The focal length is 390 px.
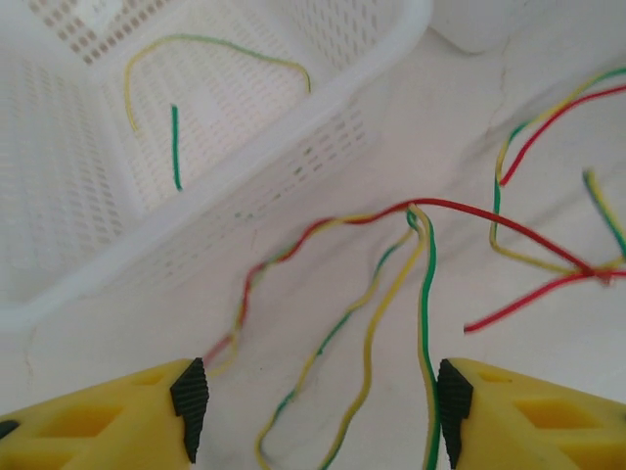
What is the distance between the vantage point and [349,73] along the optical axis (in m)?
0.157

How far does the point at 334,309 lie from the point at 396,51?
14.4cm

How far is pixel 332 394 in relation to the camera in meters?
0.215

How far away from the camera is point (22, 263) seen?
0.206 m

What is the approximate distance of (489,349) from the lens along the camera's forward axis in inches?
7.75

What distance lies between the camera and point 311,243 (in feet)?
0.829

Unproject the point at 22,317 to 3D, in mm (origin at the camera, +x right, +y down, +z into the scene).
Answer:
(-131, 38, 172)

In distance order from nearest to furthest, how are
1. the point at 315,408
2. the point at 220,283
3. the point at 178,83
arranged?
the point at 315,408 → the point at 220,283 → the point at 178,83

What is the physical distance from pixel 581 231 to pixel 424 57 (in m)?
0.157

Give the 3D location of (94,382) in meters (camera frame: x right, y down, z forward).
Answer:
(-0.157, 0.106, 0.272)

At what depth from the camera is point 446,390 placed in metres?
0.087

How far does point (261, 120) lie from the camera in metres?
0.296

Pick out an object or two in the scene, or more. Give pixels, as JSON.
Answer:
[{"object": "red cable", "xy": [460, 209]}]

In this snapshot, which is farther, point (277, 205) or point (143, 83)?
point (143, 83)

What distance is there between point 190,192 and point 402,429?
6.20 inches

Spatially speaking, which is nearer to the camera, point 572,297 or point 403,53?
point 403,53

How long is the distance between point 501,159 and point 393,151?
66 mm

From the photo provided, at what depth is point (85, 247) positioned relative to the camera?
249mm
